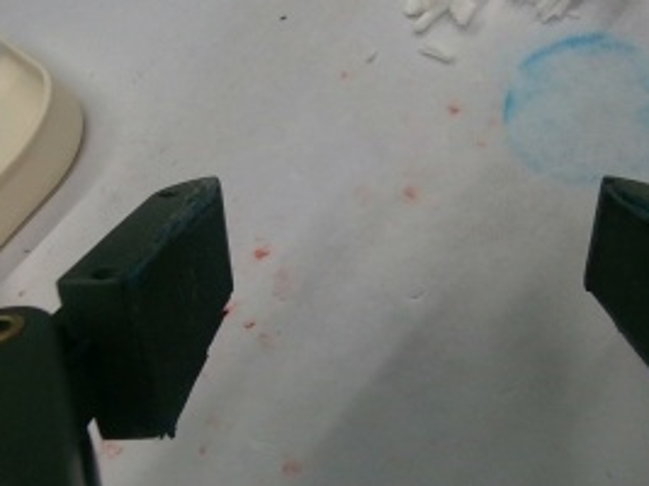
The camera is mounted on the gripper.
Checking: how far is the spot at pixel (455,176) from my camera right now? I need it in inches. Roughly 5.5 in.
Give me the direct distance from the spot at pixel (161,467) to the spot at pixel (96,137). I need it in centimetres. Roughly 12.8 cm.
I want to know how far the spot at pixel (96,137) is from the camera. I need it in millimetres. Roughly 209 mm.
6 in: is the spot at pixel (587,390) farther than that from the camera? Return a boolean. False
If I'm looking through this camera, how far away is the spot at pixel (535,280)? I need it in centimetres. Roughly 11.9 cm.
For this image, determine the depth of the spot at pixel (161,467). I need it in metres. Roughly 0.137 m.
